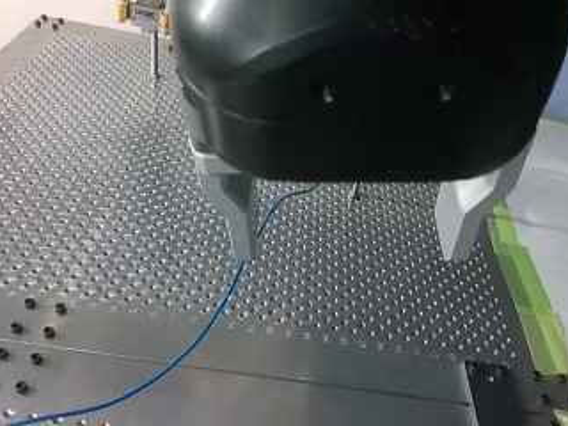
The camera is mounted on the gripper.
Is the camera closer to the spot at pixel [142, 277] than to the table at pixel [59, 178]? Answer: Yes.
